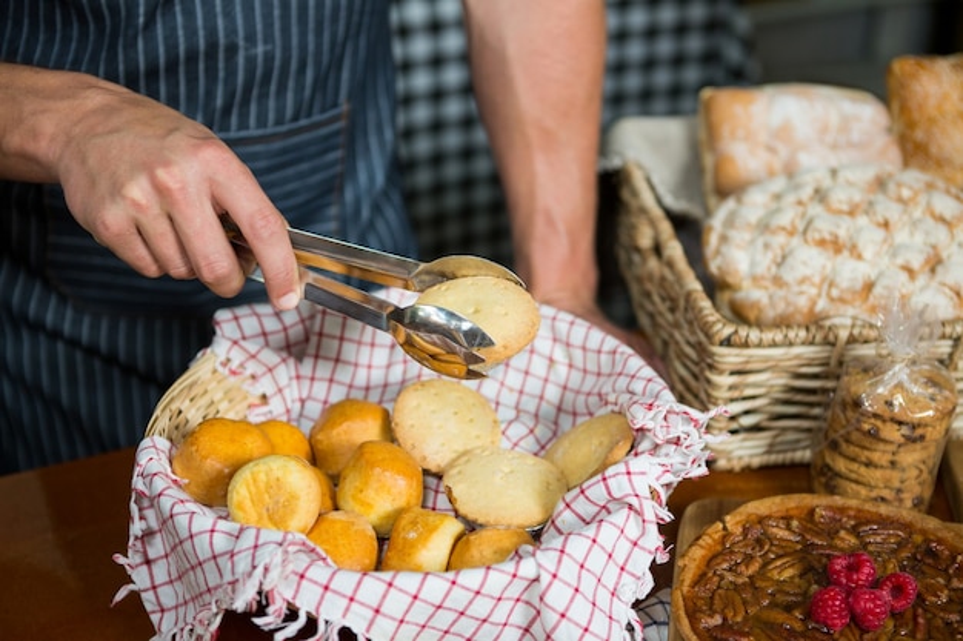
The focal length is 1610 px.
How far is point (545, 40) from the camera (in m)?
1.352
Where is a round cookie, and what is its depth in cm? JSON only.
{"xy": [503, 488], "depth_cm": 103.5}
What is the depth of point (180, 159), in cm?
99.7
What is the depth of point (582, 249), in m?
1.380
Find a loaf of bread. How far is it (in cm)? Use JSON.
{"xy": [786, 132], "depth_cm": 142.3}
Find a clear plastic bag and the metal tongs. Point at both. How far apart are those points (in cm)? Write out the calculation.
Clear plastic bag: at (888, 420), depth ~ 106.8 cm
Metal tongs: at (393, 271), depth ~ 105.8 cm
Gap in the image plane ~ 34.3 cm
Depth gap = 106.8 - 105.8 = 1.0 cm
Total distance = sqrt(gap in the image plane**2 + depth gap**2) = sqrt(34.3**2 + 1.0**2) = 34.3 cm
